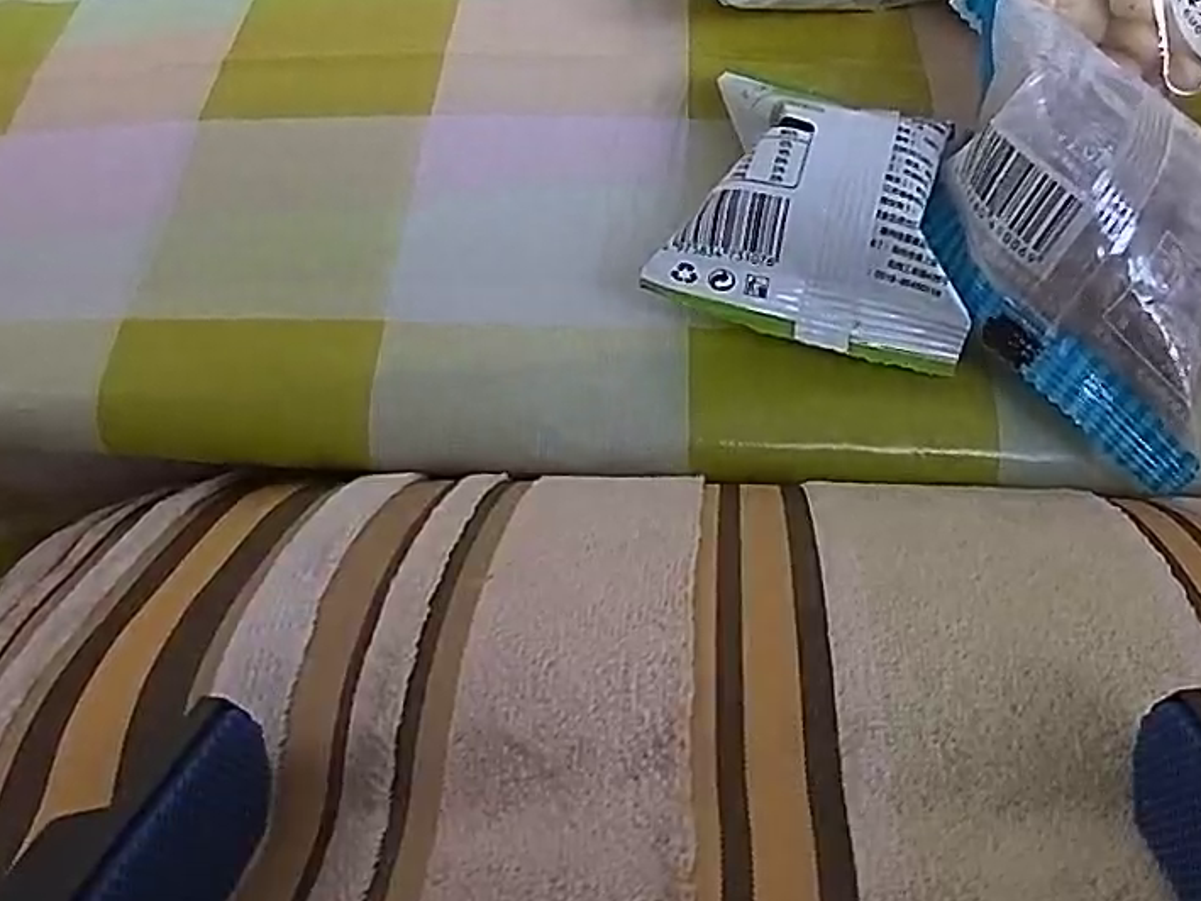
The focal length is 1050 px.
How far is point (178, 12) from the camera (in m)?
0.234
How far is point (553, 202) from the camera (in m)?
0.206
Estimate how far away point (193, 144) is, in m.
0.210
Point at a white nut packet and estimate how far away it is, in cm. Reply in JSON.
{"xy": [805, 243], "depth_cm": 17.9}
